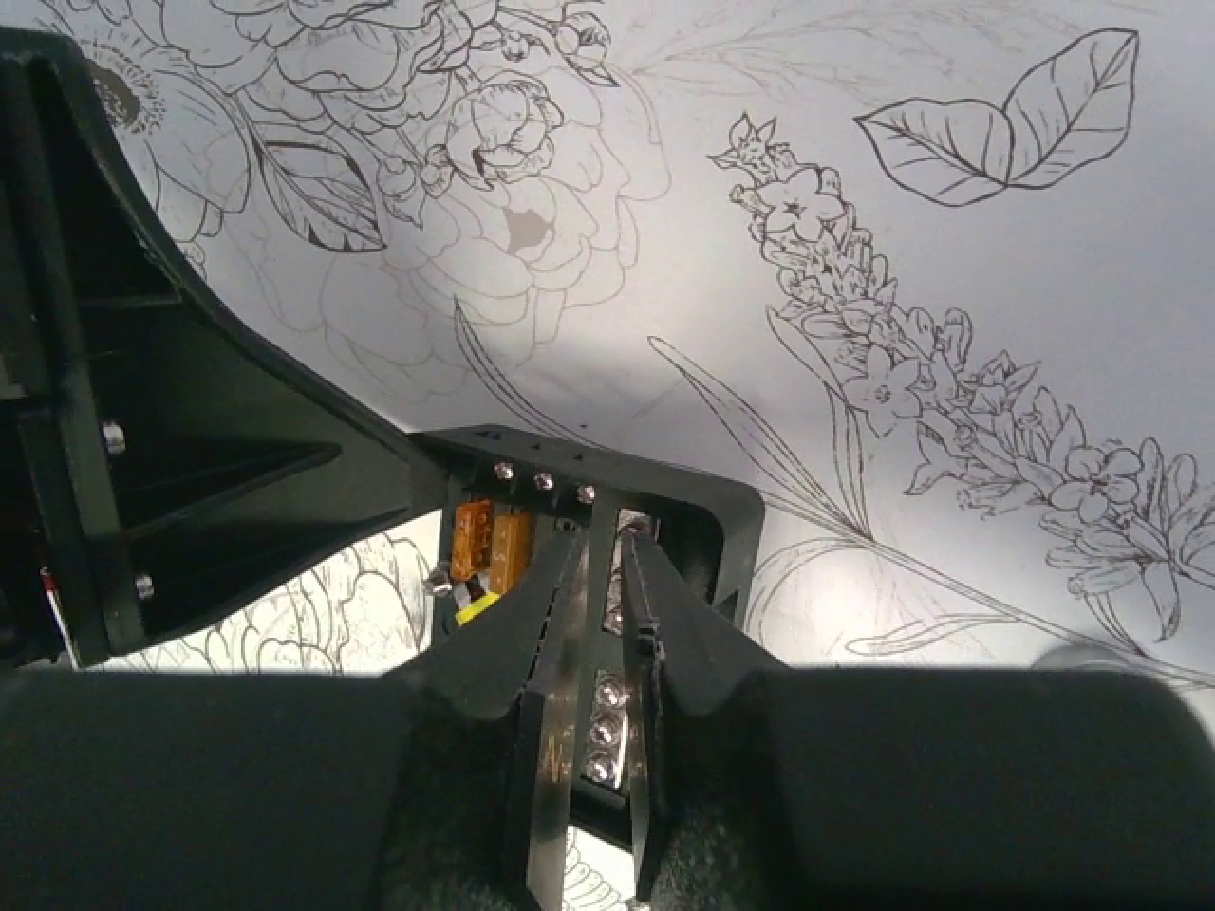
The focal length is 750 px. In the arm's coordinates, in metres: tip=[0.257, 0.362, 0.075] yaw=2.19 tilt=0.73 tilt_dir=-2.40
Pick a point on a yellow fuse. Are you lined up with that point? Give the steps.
Yellow fuse: at (513, 530)
Going straight down, the gripper lands at: (606, 513)
Error right in the image ≈ -0.023 m
Error up in the image ≈ -0.005 m
Image right, in the arm's axes = (cos(yaw), sin(yaw)) = (cos(2.19), sin(2.19)) = (-0.580, 0.814)
Image up, in the arm's axes = (-sin(yaw), cos(yaw)) = (-0.814, -0.580)
Move = error right · image right + error up · image up = -0.023 · (-0.580, 0.814) + (-0.005) · (-0.814, -0.580) = (0.017, -0.016) m
Target = tip + move = (0.257, 0.362) + (0.017, -0.016) = (0.274, 0.346) m
Distance to move = √(0.017² + (-0.016)²) = 0.023 m
Lined up (within 0.02 m)? 0.023 ≥ 0.02, so no
